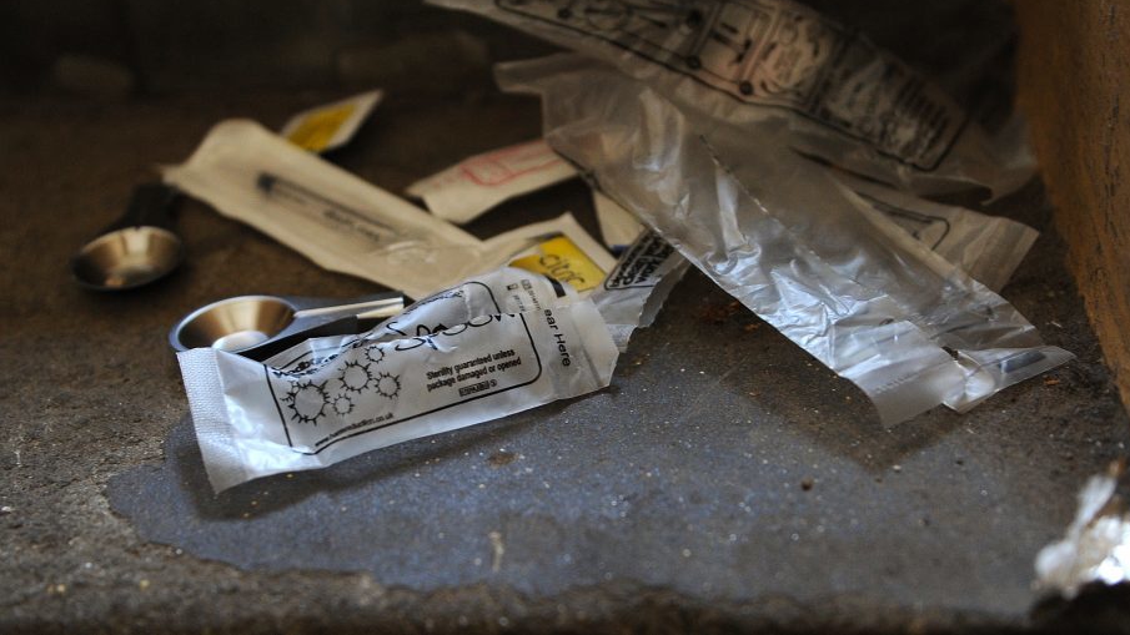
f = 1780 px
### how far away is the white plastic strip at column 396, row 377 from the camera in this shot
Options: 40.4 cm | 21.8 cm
40.4 cm

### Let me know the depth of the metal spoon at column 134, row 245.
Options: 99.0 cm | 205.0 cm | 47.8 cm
47.8 cm

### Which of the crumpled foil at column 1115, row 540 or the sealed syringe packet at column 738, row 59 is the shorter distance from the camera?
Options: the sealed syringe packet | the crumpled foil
the crumpled foil

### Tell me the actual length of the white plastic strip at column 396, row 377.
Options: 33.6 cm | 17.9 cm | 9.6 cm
9.6 cm

